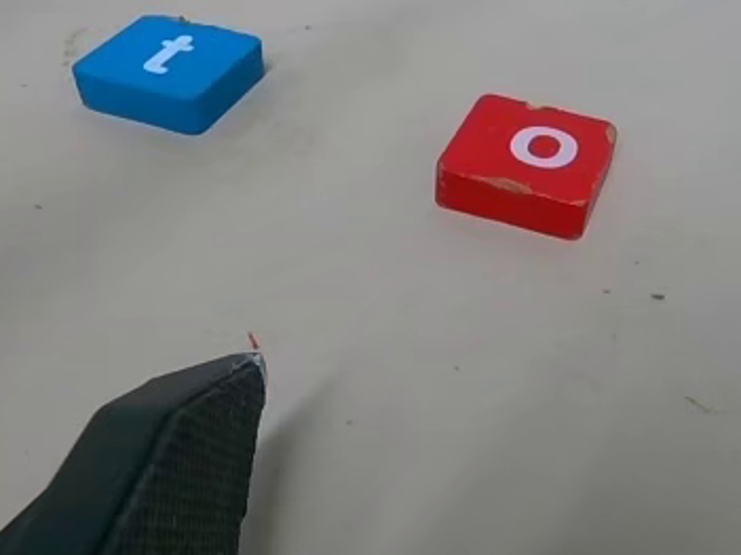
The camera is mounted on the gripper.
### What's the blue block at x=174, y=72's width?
approx. 3.5 centimeters

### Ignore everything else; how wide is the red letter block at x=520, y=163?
approx. 3.0 centimeters

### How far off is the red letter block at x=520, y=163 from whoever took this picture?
approx. 15.8 centimeters

